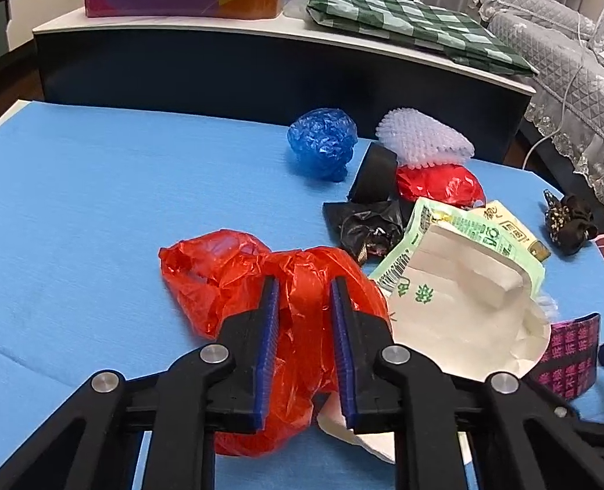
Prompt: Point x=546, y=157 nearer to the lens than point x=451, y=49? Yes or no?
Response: No

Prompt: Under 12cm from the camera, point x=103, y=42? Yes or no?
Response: No

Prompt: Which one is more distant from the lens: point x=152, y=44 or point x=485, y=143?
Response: Point x=485, y=143

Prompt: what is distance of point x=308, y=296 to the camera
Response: 11.9cm

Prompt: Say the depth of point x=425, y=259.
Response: 19.6cm

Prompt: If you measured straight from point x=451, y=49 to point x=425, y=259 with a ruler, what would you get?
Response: 24.5cm

